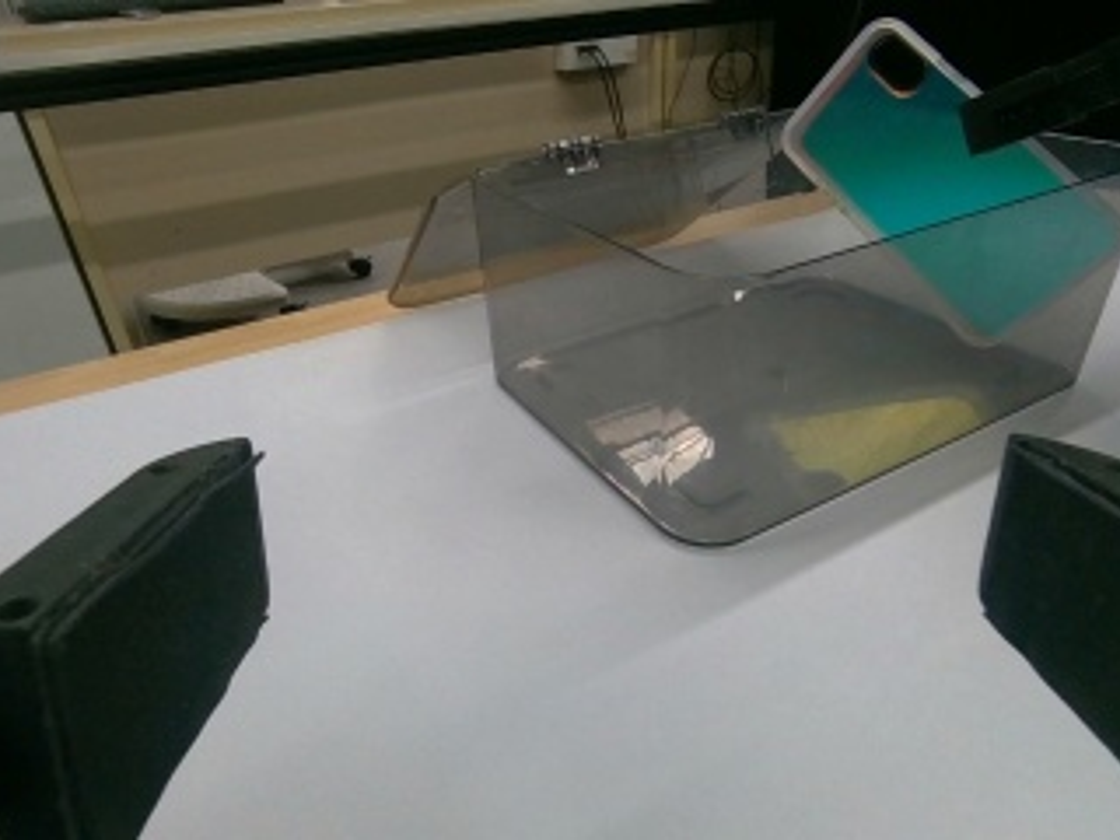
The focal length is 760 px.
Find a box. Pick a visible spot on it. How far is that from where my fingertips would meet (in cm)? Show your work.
Where the fingertips would meet: pixel (605, 470), depth ≈ 11.4 cm
Box: pixel (747, 355), depth ≈ 21.8 cm
Forward = object depth − fingertip depth = 21.8 − 11.4 = 10.4 cm
Right of the fingertips ≈ 5.0 cm
Down from the fingertips ≈ -2.6 cm
Distance = √(forward² + right² + down²) = √(10.4² + 5.0² + (-2.6)²) = 11.8 cm
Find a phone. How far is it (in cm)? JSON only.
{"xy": [869, 134], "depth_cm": 35.9}
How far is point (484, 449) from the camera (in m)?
0.318
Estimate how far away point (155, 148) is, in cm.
122.1
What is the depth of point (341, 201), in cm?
140.9
